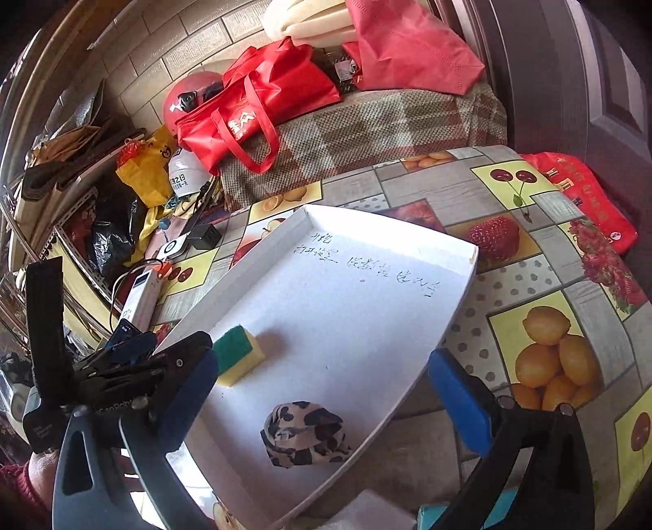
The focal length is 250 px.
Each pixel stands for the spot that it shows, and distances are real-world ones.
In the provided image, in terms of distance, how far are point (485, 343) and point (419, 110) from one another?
460 mm

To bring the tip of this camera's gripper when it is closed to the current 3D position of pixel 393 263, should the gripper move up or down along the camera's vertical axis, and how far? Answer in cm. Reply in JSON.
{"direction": "up", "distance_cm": 5.0}

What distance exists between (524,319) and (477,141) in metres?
0.442

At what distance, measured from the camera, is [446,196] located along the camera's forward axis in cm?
31.4

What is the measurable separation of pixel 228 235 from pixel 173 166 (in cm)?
41.9

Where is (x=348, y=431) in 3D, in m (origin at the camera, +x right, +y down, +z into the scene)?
(0.020, 0.120, 0.167)

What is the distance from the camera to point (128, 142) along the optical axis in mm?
590

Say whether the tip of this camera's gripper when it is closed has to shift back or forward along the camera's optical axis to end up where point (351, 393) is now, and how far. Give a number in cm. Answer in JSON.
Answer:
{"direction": "forward", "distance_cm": 6.0}

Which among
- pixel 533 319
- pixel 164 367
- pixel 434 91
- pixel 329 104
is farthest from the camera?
pixel 329 104

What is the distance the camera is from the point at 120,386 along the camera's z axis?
89 mm

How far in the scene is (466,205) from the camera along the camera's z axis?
0.942 ft

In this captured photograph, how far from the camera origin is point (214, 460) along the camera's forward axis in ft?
0.535

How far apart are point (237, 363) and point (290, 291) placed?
107 mm

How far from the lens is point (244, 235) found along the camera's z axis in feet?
1.450

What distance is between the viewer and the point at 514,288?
0.193 m

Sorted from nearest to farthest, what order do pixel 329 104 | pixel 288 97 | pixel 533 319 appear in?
pixel 533 319
pixel 288 97
pixel 329 104

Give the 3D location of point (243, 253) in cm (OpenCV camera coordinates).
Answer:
(-12.9, -3.7, 39.4)

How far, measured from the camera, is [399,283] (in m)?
0.246

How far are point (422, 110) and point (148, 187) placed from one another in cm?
81.8

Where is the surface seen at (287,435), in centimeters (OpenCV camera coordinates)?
(-2.2, 9.9, 13.4)

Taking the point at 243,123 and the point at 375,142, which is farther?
the point at 375,142

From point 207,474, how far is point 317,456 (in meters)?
0.097

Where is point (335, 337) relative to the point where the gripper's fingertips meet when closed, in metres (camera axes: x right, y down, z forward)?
(0.011, 0.020, 0.103)

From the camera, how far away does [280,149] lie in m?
0.526

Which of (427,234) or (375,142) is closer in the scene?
(427,234)

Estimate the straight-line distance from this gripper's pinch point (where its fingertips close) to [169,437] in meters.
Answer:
0.089

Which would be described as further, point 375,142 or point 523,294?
point 375,142
